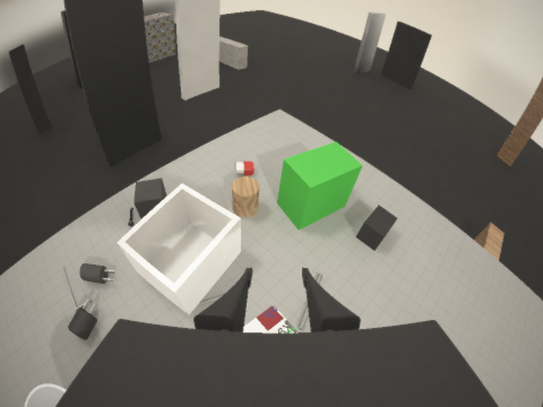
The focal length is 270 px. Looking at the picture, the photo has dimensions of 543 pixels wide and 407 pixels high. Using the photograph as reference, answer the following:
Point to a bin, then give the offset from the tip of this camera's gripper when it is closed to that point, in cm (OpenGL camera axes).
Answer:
(181, 243), offset (-13.4, -2.0, -22.8)

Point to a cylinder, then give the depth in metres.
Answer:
(244, 197), 0.386 metres

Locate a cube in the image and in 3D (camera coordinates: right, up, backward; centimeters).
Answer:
(148, 196), at (-18.2, 1.1, -37.9)

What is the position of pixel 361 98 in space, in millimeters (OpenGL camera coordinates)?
(846, 994, -2368)

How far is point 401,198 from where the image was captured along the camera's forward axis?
48.3cm

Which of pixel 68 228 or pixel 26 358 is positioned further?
pixel 68 228

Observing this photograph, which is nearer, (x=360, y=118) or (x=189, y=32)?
(x=189, y=32)

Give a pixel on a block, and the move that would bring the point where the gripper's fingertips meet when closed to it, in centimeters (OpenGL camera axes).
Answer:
(317, 183), offset (5.6, 6.4, -19.8)

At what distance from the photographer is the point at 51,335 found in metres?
0.261

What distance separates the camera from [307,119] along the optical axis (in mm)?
2008

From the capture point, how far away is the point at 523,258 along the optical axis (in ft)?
4.283

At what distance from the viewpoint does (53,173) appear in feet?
4.735

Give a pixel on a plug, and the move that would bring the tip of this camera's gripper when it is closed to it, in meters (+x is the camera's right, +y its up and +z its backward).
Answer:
(83, 321), offset (-0.238, -0.107, -0.110)

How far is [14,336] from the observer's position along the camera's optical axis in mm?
242

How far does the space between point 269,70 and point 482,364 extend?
283.0cm

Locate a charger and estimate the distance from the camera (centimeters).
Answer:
[95,273], 30.9 centimeters

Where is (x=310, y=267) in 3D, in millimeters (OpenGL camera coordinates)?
(55, -90, -377)

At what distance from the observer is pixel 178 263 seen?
359mm

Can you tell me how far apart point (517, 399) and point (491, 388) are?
7.4 centimetres

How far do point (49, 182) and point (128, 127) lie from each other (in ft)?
2.258

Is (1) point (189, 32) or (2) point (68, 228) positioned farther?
(1) point (189, 32)

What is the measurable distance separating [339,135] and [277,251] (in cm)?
169.9

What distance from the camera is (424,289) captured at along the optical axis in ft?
1.184
